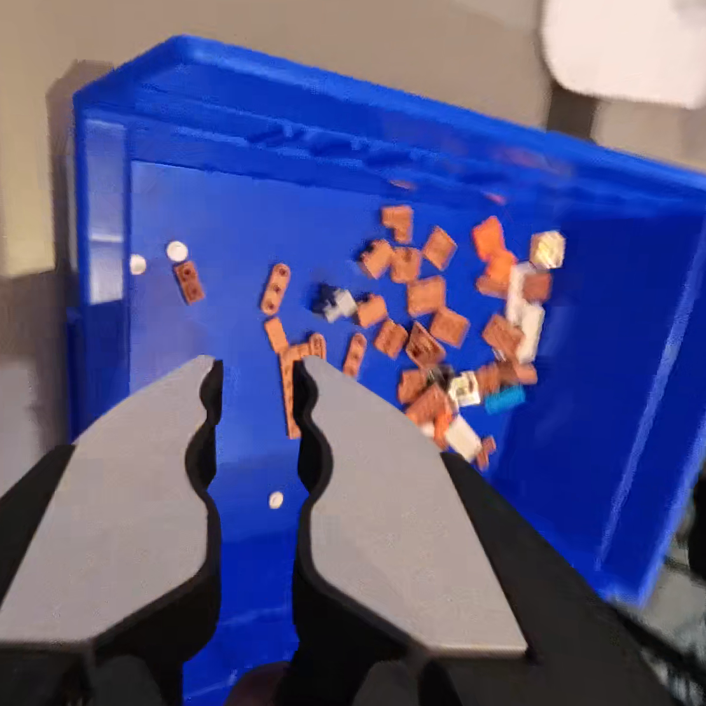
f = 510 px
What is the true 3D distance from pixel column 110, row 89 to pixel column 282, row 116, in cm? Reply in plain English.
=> As the crow flies, pixel column 110, row 89 to pixel column 282, row 116 is 4.5 centimetres.
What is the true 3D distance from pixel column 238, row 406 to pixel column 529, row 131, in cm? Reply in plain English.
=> As the crow flies, pixel column 238, row 406 to pixel column 529, row 131 is 15.8 centimetres.
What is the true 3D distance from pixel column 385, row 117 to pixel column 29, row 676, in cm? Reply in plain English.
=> As the crow flies, pixel column 385, row 117 to pixel column 29, row 676 is 14.3 centimetres.
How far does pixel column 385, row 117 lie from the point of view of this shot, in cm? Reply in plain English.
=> Pixel column 385, row 117 lies at roughly 14.4 centimetres from the camera.
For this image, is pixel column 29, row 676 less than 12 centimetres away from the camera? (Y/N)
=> Y
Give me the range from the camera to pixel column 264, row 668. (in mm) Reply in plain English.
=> Looking through the camera, pixel column 264, row 668 is about 170 millimetres away.
